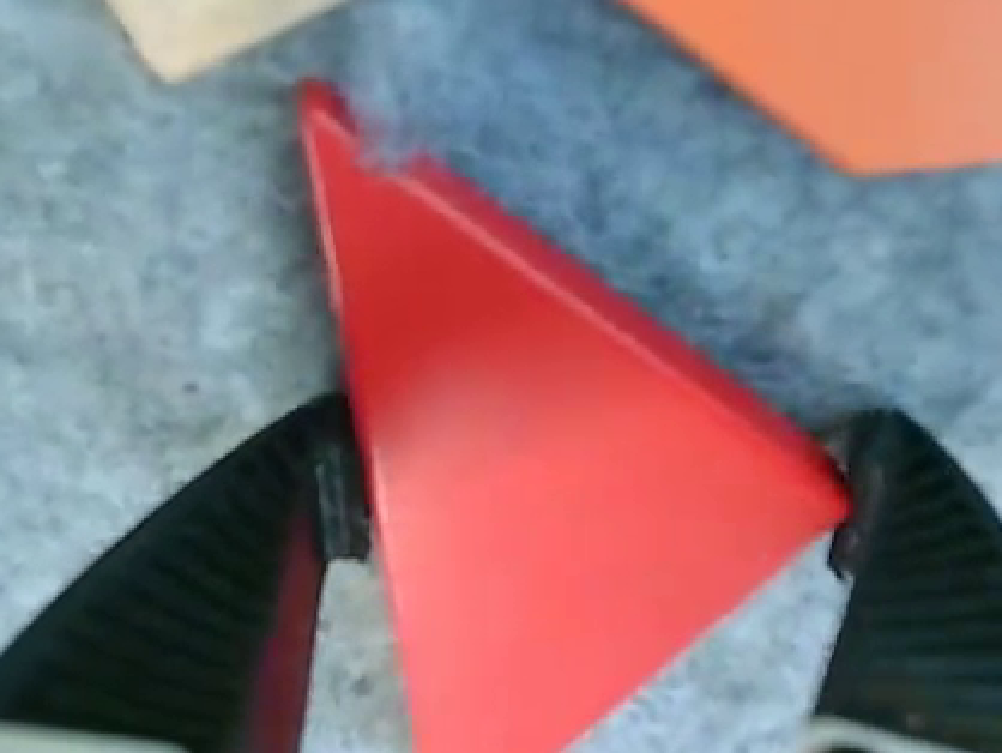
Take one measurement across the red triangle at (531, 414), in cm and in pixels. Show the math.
Real size ≈ 3.7 cm
Edges: (364, 445), (732, 378)
Size in the image = sqrt((732 - 364)^2 + (445 - 378)^2) = 374 px
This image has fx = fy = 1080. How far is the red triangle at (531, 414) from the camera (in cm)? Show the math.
Distance from the camera = focal length * real size / size in the image = 1080 * 3.7 / 374 = 10.7 cm
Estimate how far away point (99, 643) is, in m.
0.083
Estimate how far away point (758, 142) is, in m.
0.102
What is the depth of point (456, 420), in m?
0.104
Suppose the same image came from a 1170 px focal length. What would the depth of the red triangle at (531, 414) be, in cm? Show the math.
Distance from the camera = focal length * real size / size in the image = 1170 * 3.7 / 374 = 11.6 cm
